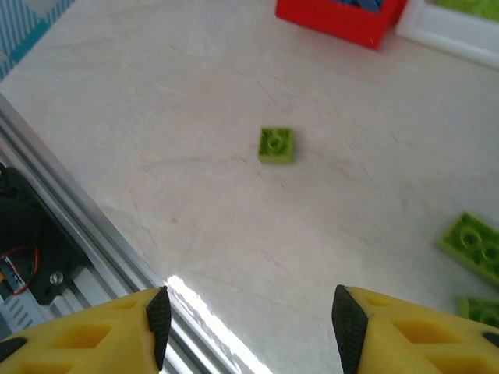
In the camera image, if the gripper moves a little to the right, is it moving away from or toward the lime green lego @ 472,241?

Toward.

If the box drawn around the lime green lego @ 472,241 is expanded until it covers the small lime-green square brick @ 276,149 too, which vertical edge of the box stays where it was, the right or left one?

Right.

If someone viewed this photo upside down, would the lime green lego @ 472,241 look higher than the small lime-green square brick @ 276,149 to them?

Yes.

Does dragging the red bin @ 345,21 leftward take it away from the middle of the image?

No.

